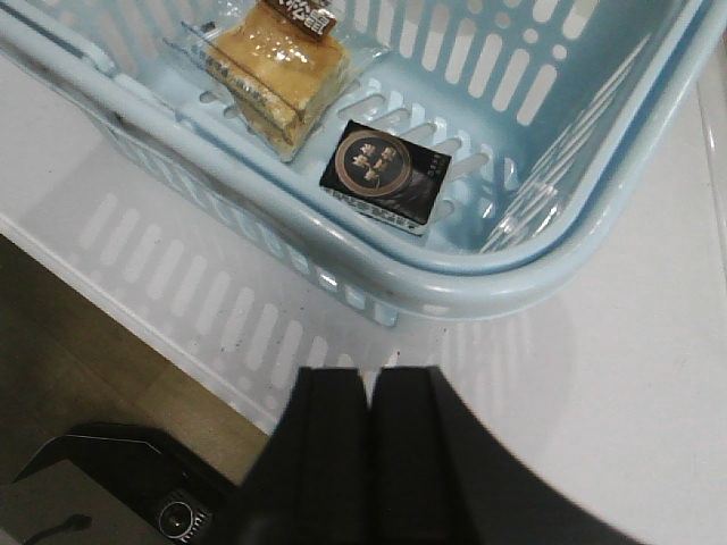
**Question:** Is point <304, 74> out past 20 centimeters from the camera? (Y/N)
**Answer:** Y.

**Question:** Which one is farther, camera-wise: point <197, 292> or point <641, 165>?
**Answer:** That would be point <197, 292>.

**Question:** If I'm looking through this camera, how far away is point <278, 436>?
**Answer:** Around 9.0 centimeters.

